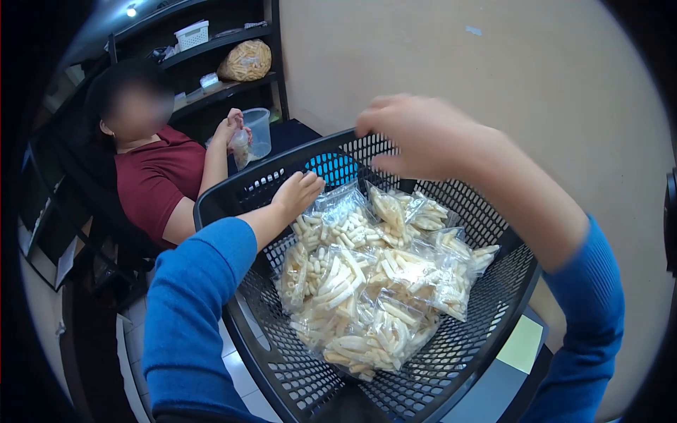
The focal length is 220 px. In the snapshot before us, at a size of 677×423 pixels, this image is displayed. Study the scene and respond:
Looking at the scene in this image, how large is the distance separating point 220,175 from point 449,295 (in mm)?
544

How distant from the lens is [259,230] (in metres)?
0.244

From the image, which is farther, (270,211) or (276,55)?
(276,55)

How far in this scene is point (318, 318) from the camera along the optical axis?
37.0cm

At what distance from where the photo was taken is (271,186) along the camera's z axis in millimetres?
374

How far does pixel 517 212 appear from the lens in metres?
0.113

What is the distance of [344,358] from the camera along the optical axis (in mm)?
320

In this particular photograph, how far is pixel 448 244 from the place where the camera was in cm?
46.5

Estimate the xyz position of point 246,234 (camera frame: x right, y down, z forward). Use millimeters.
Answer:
(-114, 13, 219)

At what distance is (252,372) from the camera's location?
144mm

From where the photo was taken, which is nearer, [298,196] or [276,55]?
[298,196]

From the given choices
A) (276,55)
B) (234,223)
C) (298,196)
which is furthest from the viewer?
(276,55)

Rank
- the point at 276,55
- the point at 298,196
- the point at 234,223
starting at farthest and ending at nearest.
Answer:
the point at 276,55 > the point at 298,196 > the point at 234,223

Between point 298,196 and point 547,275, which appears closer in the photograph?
point 547,275

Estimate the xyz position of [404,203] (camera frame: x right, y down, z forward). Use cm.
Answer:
(13.1, -4.7, 52.0)

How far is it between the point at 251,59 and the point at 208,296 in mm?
1157

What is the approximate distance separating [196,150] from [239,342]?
55.4 cm

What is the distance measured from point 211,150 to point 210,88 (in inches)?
34.12

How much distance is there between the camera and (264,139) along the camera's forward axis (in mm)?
944

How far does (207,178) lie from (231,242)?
0.336 m

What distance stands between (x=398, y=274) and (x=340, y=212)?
18.4 centimetres

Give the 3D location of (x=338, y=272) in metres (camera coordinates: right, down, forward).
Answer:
(-0.022, 0.091, 0.390)

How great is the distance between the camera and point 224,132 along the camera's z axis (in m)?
0.436
